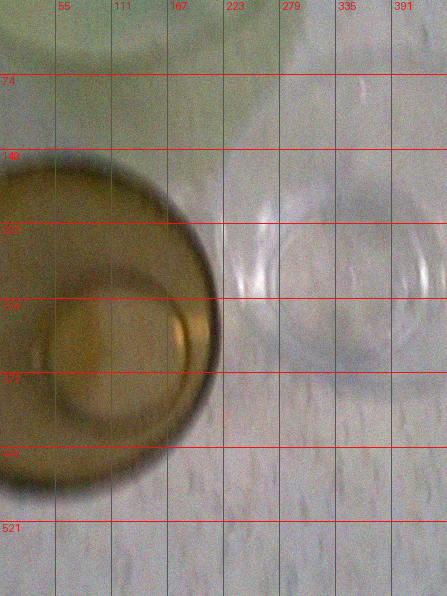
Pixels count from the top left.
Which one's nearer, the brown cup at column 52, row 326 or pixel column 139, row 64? pixel column 139, row 64
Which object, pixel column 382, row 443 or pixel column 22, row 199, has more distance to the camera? pixel column 382, row 443
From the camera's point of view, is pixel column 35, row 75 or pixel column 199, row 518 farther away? pixel column 199, row 518
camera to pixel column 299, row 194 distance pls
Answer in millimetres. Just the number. 262
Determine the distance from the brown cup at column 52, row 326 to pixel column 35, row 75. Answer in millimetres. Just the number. 95
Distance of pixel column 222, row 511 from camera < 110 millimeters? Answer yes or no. No
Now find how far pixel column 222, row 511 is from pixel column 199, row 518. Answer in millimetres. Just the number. 7
